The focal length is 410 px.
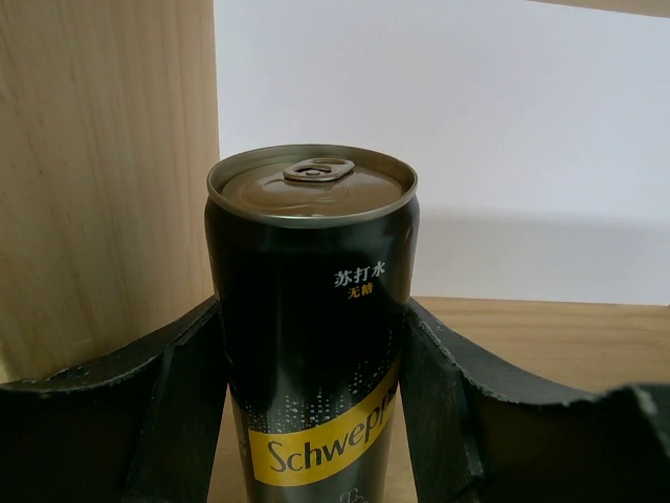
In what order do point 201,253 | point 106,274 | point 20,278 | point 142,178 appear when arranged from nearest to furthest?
point 20,278 → point 106,274 → point 142,178 → point 201,253

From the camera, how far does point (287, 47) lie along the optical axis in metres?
0.226

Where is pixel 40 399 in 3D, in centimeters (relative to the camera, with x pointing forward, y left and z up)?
(3.2, 2.3, -1.1)

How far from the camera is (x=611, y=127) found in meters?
0.260

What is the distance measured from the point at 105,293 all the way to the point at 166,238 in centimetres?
5.2

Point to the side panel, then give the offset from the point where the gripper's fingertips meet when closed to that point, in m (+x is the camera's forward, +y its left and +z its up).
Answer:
(104,157), offset (-0.051, 0.049, 0.041)

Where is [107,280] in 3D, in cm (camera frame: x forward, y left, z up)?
(10.3, 5.7, -0.7)

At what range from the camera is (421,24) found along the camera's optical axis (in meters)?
0.223

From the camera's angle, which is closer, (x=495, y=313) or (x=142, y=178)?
(x=142, y=178)

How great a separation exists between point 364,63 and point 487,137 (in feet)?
0.303

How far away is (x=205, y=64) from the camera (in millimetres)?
203

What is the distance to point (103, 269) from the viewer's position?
100 mm

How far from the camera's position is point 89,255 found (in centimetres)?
9.3

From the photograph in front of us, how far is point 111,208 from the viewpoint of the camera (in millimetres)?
103

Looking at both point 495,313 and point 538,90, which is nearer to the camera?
point 538,90

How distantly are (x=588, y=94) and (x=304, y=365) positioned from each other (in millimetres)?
259

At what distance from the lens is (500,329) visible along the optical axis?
0.293m

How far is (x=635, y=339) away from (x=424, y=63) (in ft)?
0.826
